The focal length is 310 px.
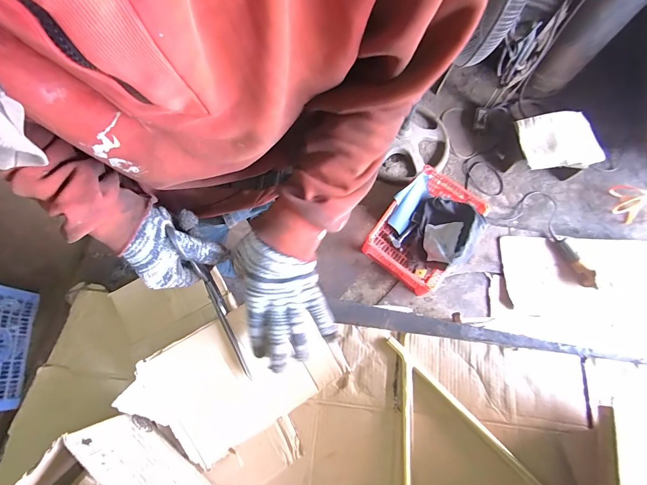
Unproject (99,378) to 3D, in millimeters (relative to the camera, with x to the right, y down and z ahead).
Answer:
(-329, 200, 458)

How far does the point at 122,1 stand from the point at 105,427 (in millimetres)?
418

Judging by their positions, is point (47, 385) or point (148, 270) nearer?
point (148, 270)

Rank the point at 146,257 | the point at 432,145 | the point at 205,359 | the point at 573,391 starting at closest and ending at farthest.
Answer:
the point at 146,257 → the point at 205,359 → the point at 573,391 → the point at 432,145

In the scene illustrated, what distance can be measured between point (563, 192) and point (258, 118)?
1.510 m

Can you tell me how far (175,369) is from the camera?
0.424 meters

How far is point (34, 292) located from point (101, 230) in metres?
1.170

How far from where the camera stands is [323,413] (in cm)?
46.3

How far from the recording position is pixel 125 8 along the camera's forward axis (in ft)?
0.476

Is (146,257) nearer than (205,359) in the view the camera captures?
Yes

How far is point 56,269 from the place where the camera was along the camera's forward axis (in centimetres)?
120.9

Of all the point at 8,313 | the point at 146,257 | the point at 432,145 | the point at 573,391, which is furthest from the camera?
the point at 432,145

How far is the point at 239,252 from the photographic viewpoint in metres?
0.415

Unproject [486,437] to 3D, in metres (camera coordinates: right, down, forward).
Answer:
(0.234, 0.281, 0.449)

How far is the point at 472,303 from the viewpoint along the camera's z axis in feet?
3.987

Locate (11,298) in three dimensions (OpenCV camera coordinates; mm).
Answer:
(-1086, 194, 1085)

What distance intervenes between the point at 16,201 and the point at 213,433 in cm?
138.3

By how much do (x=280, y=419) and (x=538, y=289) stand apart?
1.193 metres

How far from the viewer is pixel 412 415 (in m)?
0.465

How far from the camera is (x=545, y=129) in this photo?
124.3 cm

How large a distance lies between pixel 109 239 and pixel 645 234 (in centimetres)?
171.0

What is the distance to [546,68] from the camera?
1.393 metres
